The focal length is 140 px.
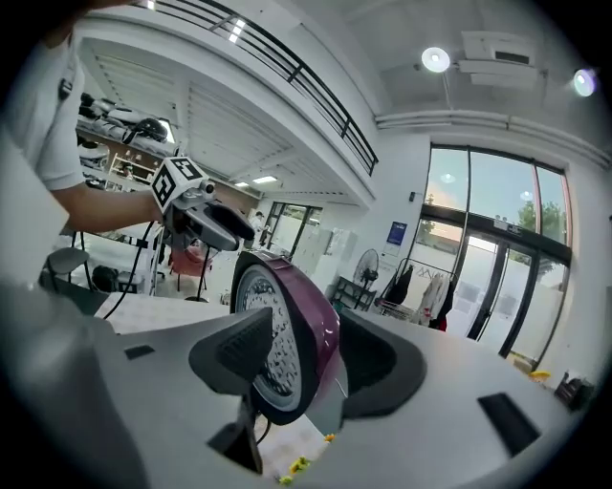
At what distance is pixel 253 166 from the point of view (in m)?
3.458

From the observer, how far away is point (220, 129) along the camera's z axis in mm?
2140

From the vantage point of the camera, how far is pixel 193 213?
197 millimetres

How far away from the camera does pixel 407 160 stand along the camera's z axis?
2643mm

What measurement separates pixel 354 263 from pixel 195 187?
317.7cm

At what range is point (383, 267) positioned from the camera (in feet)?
8.584

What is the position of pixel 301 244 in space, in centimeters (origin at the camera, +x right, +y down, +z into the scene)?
(-13.0, 8.2, 374.5)

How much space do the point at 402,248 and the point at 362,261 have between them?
2.703 ft

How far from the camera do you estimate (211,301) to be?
2022mm

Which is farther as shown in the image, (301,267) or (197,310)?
(301,267)

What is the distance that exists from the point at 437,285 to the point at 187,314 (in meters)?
2.855

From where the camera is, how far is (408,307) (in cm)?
218.7

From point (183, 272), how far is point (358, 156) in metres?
3.928

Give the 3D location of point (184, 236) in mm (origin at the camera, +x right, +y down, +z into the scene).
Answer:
(-224, -8, 218)

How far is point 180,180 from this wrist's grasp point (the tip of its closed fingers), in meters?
0.260

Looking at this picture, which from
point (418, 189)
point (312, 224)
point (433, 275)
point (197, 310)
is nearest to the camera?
point (197, 310)

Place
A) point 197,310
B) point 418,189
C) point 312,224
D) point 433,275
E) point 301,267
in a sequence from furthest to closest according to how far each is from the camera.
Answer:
point 312,224
point 301,267
point 418,189
point 433,275
point 197,310

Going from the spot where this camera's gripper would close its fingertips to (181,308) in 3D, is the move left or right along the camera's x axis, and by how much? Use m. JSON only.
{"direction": "left", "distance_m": 0.580}

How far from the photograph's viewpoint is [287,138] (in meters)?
1.707

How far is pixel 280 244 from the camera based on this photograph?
5.410 metres

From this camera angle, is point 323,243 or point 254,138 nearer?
point 254,138

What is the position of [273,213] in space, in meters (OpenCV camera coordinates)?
(-1.431, -1.168, 6.001)

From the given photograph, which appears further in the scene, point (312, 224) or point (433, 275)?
point (312, 224)

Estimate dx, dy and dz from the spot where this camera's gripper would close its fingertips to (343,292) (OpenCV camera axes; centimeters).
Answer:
(79.5, 105.2, 282.1)

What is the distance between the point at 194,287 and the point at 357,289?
9.761 feet

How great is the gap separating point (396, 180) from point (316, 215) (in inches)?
98.71

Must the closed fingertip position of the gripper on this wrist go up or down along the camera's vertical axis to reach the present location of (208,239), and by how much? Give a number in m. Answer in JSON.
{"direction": "up", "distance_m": 0.056}
